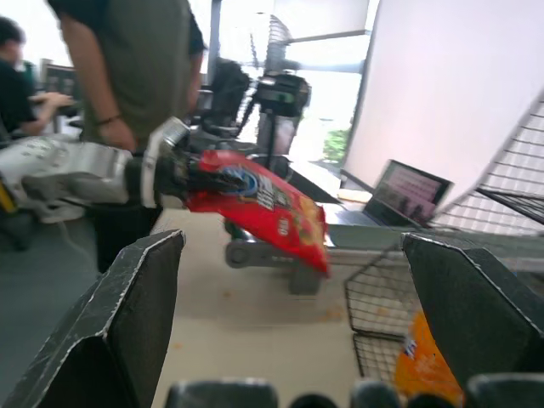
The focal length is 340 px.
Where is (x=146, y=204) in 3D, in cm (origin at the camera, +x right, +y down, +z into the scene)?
(-13.8, 0.0, 38.1)

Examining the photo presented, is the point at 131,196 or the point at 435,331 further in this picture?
the point at 131,196

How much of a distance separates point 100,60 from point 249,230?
78.6cm

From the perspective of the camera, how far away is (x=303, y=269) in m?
0.44

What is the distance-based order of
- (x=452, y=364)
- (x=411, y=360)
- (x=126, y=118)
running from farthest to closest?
(x=126, y=118)
(x=411, y=360)
(x=452, y=364)

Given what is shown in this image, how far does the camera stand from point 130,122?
0.95 meters

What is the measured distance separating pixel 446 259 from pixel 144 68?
1012mm

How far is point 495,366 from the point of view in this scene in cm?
6.6

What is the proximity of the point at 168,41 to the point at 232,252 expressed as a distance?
2.535 feet

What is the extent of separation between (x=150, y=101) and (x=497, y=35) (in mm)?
954

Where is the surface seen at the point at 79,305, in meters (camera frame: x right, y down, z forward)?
(-0.036, 0.019, 0.063)

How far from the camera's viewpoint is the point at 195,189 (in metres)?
0.38

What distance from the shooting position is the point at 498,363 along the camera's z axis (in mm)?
65

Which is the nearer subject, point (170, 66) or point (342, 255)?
point (342, 255)

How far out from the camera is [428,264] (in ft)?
0.29

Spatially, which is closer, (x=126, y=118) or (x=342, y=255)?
(x=342, y=255)

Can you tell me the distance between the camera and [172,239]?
88 millimetres

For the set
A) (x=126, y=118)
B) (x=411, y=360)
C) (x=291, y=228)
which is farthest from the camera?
(x=126, y=118)

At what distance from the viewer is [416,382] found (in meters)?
0.30

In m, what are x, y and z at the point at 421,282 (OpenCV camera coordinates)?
(0.043, 0.022, 0.094)

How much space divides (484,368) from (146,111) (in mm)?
1014

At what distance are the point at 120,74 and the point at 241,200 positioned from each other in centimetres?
73.5

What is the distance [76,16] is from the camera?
867 mm
